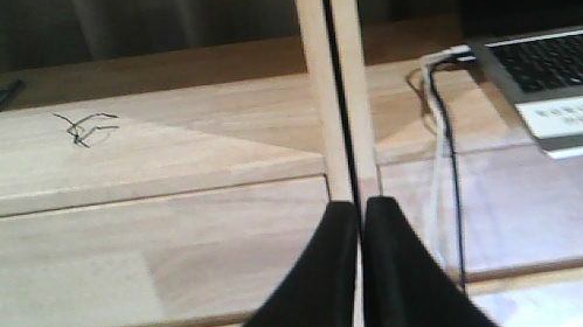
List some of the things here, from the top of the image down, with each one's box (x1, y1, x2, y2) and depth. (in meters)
- white cable: [419, 50, 452, 266], 0.506 m
- black cable: [426, 56, 466, 292], 0.474 m

